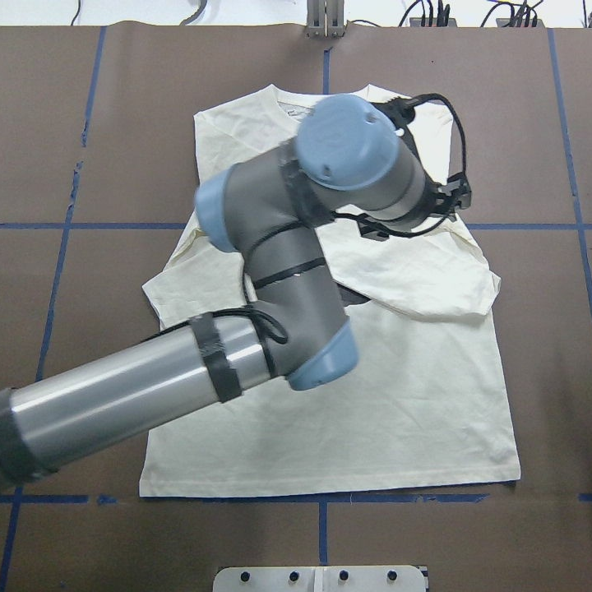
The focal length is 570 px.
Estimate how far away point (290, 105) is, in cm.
97.3
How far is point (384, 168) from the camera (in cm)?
48.2
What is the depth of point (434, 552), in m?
0.737
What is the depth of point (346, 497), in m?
0.760
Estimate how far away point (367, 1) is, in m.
1.205
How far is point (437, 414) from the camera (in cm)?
79.4
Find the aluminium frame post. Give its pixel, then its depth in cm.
(326, 19), 99.1 cm
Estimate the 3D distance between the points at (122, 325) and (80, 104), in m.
0.412
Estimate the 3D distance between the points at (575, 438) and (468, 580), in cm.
23.9
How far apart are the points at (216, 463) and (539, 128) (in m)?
0.743
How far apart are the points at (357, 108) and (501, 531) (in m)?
0.573
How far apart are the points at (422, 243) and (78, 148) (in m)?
0.580
